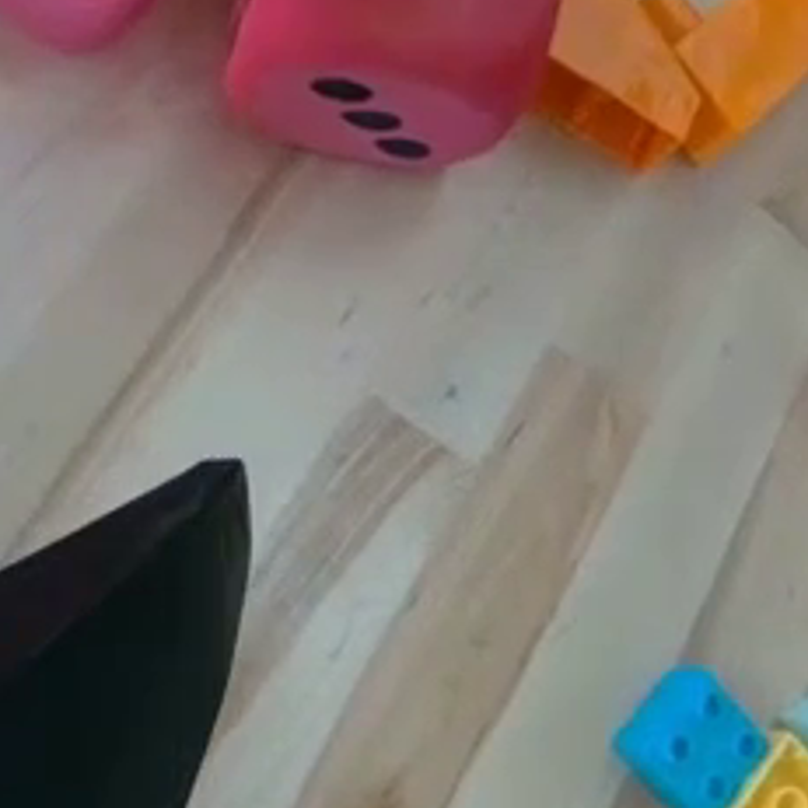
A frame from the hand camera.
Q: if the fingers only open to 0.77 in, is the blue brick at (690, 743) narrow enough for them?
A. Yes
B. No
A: B
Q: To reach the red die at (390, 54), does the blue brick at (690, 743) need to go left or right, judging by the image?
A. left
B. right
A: A
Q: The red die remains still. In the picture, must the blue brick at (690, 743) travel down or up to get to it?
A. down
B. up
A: B
